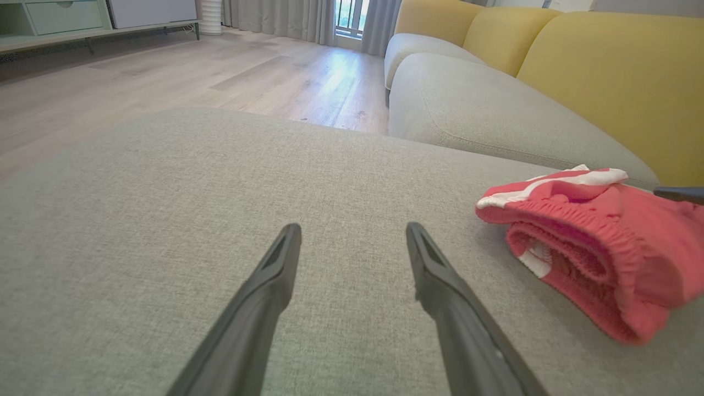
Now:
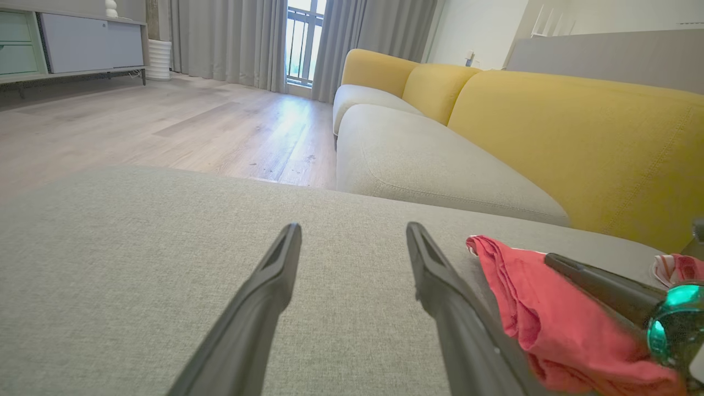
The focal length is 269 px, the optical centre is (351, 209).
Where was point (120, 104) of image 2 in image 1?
[177, 59]
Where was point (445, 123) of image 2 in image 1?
[514, 74]
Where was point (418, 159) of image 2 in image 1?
[489, 111]
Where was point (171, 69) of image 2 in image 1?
[223, 23]
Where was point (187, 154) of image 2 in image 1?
[241, 108]
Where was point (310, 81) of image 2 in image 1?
[360, 32]
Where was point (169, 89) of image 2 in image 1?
[221, 44]
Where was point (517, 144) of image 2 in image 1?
[604, 99]
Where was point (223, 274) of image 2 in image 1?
[305, 208]
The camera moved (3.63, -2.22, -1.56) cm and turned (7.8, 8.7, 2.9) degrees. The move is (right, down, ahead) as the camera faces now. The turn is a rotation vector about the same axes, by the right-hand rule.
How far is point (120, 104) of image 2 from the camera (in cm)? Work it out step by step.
In image 1: (177, 59)
Lens distortion: too large to triangulate
Depth by eye ≈ 169.5 cm
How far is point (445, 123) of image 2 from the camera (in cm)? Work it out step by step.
In image 1: (514, 74)
Lens distortion: small
Corrected for the turn = (514, 74) rotated by (-7.8, -8.7, -2.9) degrees = (450, 119)
Shift in x = 450 - 445 = 5 px, too small to triangulate
Depth by eye ≈ 164.6 cm
